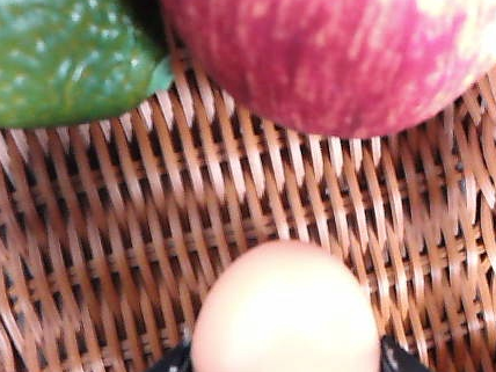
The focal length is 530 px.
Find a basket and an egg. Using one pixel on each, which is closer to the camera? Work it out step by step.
Basket: pixel (68, 248), depth: about 13.9 cm
Egg: pixel (284, 343), depth: about 10.3 cm
Compare the depths: 10.3 < 13.9
Closer to the camera: egg
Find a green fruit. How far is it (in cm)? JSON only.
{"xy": [29, 37], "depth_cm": 8.8}
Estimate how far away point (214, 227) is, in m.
0.138
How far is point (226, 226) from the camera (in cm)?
14.0
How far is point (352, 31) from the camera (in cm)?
6.9
